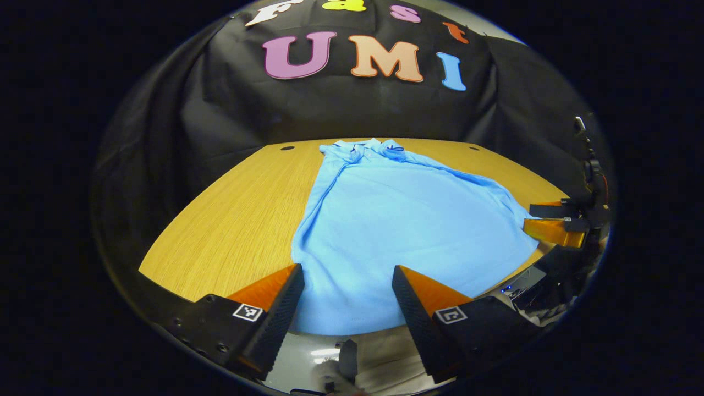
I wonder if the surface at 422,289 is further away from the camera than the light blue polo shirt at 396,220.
No
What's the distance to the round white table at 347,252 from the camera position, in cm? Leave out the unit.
No round white table visible
